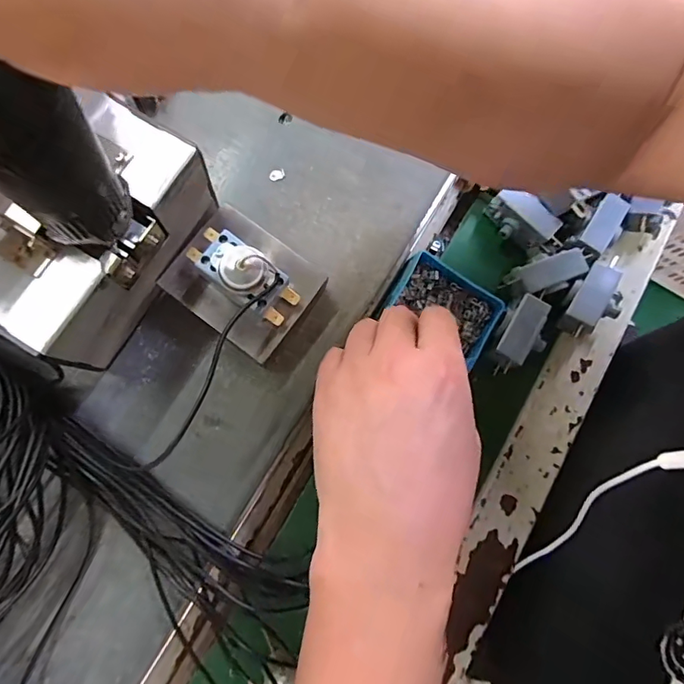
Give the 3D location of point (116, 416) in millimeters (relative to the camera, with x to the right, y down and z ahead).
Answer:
(-137, 44, 280)

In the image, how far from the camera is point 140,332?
0.941 ft

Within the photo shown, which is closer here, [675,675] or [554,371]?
[675,675]

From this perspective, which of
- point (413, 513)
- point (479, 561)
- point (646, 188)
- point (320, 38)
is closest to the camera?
point (320, 38)

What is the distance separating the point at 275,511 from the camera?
31.5cm

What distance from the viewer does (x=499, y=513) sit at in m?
0.332

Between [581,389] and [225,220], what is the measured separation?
27.2 centimetres

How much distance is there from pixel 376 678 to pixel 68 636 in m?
0.177

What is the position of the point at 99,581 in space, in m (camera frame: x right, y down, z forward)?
(-0.138, 0.134, 0.267)

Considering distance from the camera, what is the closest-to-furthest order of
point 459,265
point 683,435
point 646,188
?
point 646,188 → point 683,435 → point 459,265

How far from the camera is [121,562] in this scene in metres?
0.269

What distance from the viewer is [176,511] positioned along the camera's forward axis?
10.67 inches

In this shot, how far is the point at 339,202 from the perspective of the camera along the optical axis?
1.030 feet

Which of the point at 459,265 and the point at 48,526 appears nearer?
the point at 48,526

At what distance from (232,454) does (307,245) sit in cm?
14.0

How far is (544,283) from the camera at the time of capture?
0.334 metres

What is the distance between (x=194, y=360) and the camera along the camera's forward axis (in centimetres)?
29.0

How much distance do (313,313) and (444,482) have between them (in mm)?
134

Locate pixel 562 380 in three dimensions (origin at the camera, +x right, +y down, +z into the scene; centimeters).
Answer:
(15.3, 2.5, 35.0)

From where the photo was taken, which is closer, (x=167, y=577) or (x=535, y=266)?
(x=167, y=577)

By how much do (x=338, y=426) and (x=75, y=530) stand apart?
0.170 meters

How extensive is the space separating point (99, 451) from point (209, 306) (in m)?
0.103

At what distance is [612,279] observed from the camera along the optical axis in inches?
13.36
